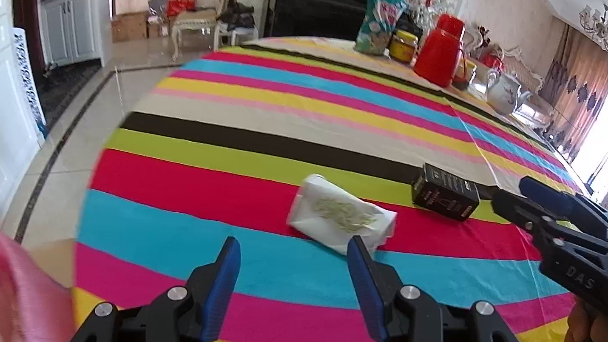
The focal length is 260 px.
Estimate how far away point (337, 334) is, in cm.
18.0
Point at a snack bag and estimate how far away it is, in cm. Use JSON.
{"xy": [381, 22], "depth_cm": 67.4}
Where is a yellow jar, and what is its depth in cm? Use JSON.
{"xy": [404, 45], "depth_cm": 73.1}
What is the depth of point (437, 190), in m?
0.279
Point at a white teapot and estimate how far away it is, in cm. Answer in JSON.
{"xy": [506, 92], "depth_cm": 65.2}
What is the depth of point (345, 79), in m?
0.545
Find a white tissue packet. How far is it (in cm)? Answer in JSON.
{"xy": [340, 213], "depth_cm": 22.7}
